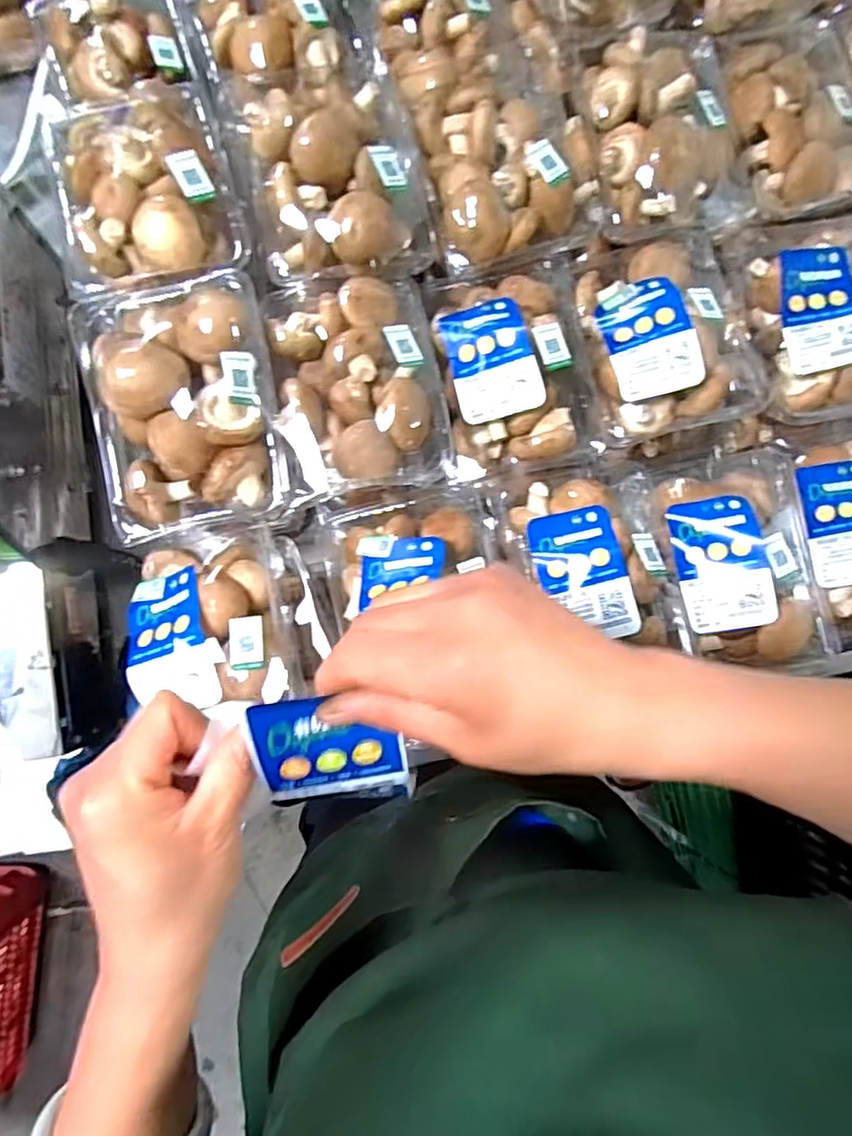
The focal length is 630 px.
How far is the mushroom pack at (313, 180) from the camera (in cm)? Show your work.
Opposite edges: (221, 82), (427, 268)
Real size ~ 20.8 cm
Apparent size = sqrt((427 - 221)**2 + (268 - 82)**2) = 278 px
Depth = focal length * real size / apparent size = 630 * 20.8 / 278 = 47.1 cm
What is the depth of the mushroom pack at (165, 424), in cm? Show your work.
Opposite edges: (158, 289), (207, 520)
Real size ~ 16.5 cm
Apparent size = sqrt((207 - 158)**2 + (520 - 289)**2) = 236 px
Depth = focal length * real size / apparent size = 630 * 16.5 / 236 = 44.0 cm
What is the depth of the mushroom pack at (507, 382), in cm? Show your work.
Opposite edges: (500, 269), (535, 469)
Real size ~ 15.9 cm
Apparent size = sqrt((535 - 500)**2 + (469 - 269)**2) = 203 px
Depth = focal length * real size / apparent size = 630 * 15.9 / 203 = 49.3 cm
